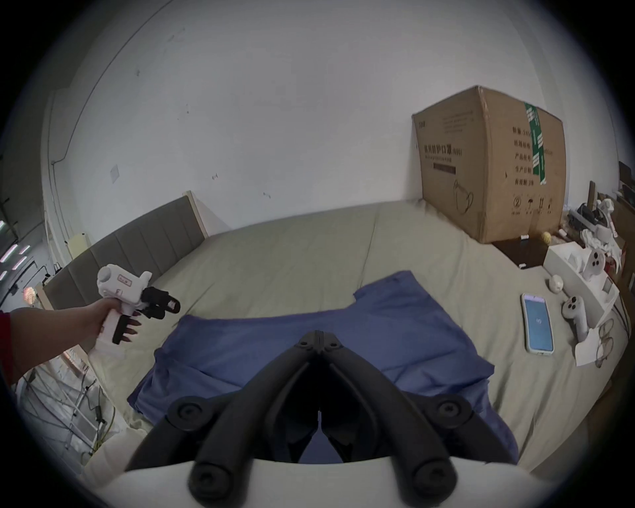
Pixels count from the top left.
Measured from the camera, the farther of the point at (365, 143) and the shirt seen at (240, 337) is the point at (365, 143).
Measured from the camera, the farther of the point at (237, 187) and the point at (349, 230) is the point at (237, 187).
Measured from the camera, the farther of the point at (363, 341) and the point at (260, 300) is the point at (260, 300).
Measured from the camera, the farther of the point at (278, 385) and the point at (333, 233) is the point at (333, 233).
